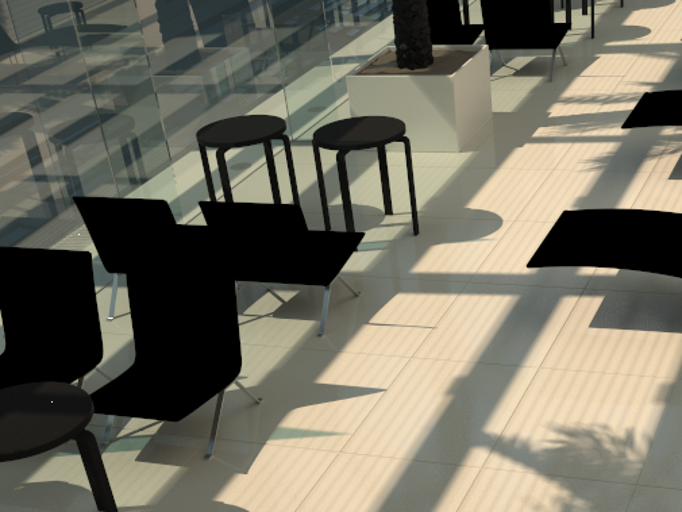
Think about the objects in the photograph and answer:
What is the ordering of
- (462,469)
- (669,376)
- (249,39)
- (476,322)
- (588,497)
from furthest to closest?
(249,39)
(476,322)
(669,376)
(462,469)
(588,497)

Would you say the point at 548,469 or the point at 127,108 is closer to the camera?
the point at 548,469

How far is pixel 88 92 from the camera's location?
29.3ft

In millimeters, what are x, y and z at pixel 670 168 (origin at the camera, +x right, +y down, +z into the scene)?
(2679, -706, 9926)

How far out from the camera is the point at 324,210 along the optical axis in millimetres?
9486

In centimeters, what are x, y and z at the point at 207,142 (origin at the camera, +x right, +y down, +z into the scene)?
(-97, -79, 932)

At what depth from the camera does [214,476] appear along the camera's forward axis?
6.38 m

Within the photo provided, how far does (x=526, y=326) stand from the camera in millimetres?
7589

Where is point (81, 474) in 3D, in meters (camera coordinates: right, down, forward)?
(-1.44, 1.19, 6.58)

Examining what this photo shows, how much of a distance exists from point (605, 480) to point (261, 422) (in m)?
2.09

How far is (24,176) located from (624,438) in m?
4.37

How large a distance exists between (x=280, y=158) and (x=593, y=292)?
13.9 feet

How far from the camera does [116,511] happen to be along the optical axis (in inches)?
223

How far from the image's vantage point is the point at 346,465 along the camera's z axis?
6307 millimetres

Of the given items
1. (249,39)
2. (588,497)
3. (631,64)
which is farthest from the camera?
(631,64)

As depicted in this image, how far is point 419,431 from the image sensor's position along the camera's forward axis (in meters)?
6.54

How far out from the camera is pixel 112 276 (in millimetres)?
9165

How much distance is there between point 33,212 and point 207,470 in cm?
270

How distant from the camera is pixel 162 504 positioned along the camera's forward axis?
6.18 m

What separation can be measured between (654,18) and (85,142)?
26.4 ft

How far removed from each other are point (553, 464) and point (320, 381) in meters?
1.74

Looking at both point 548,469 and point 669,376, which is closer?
point 548,469

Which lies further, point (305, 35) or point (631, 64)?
point (631, 64)
